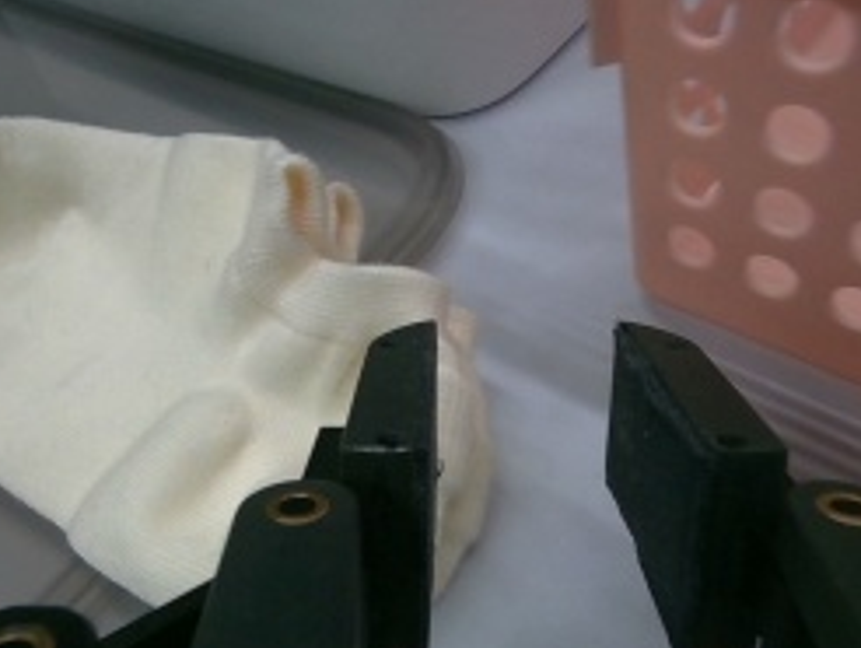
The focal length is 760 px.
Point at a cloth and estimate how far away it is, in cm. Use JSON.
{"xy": [110, 309], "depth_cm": 15.4}
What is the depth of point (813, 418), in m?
0.137
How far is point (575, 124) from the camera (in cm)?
19.9
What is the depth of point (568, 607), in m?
0.124
